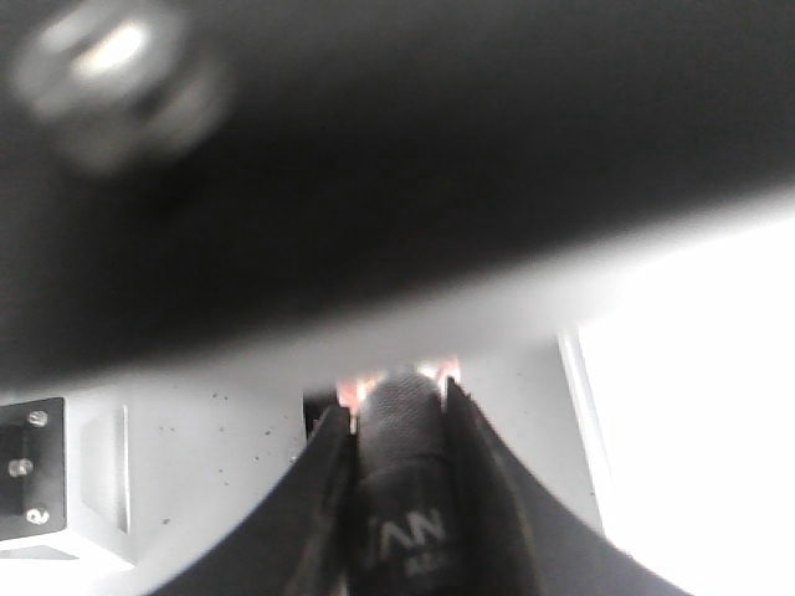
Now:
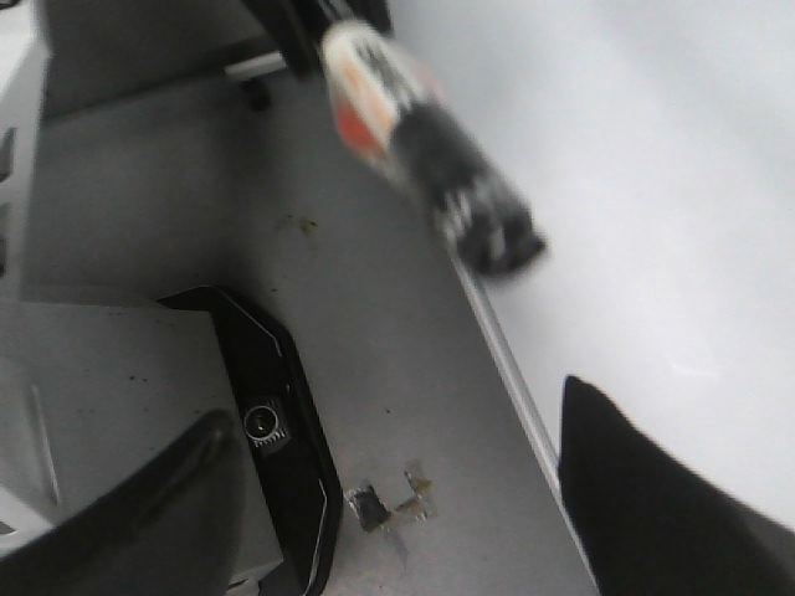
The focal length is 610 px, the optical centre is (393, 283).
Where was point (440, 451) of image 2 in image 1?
hidden
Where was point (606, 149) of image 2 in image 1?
[785, 325]
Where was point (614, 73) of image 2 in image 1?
out of view
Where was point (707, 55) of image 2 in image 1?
out of view
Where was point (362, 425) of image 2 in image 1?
hidden
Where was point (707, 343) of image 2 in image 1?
out of view
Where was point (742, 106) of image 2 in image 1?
out of view
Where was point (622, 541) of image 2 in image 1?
on the gripper
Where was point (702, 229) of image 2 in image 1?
out of view
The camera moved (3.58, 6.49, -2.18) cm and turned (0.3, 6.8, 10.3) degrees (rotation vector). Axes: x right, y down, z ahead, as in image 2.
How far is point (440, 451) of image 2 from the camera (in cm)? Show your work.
Same point in image 1: hidden, so can't triangulate
Depth by eye ≈ 103.2 cm
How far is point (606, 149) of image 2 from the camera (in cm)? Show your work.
Same point in image 1: (785, 325)
Lens distortion: small
Corrected for the turn = (785, 325) rotated by (-0.3, -6.8, -10.3) degrees = (691, 265)
Shift in y = 265 - 149 = 116 px
Pixels from centre = 265 - 283 = -18 px
Depth = (focal length · move down - pixels from centre · move ahead) / shift = (610 · 6.49 - (-18) · (-2.18)) / 116 = (3958.9 - 39.24) / 116 = 3919.66 / 116 = 33.8 cm
